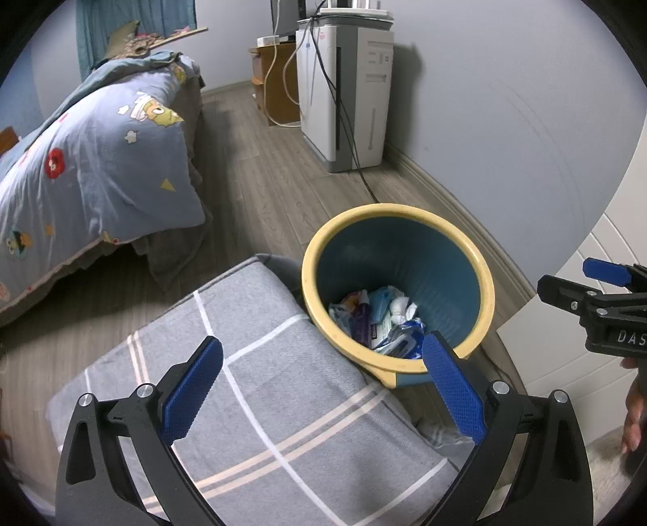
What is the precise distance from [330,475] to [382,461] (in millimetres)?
55

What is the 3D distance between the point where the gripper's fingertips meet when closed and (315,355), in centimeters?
14.9

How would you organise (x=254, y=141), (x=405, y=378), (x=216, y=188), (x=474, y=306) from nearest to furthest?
(x=405, y=378), (x=474, y=306), (x=216, y=188), (x=254, y=141)

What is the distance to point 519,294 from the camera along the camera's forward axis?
0.53 meters

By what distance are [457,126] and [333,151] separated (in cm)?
45.0

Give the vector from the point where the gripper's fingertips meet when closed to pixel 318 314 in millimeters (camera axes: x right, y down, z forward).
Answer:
(-5, 17, 135)

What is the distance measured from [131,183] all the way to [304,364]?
0.48 meters

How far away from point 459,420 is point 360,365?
0.20 meters

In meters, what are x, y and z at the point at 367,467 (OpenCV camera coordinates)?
(0.044, 0.204, 0.190)

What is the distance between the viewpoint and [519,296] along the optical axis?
1.752 ft

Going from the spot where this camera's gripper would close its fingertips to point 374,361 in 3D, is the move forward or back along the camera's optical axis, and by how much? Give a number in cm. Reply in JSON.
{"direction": "forward", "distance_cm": 10.2}

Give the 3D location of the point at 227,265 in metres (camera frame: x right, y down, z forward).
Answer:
(-0.263, -0.004, 0.645)

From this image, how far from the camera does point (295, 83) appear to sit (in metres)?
1.08

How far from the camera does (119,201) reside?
38.0 cm

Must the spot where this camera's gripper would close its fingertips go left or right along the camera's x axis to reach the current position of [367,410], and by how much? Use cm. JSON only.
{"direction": "right", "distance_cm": 4.6}

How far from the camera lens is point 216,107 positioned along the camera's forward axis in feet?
5.60

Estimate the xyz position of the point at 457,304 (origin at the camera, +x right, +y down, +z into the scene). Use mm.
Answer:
(216, 61, 359)

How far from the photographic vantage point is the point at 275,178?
89.6 centimetres

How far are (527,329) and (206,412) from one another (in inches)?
23.93

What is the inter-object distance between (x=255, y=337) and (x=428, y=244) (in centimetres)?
30.3

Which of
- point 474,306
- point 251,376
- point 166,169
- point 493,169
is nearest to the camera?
point 251,376

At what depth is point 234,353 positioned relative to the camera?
27.1cm

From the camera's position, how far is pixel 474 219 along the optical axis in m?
0.65

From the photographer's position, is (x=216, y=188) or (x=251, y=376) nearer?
(x=251, y=376)

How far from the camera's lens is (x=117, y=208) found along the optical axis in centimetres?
38.2

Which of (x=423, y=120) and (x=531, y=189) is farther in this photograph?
(x=423, y=120)

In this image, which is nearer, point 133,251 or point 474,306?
point 474,306
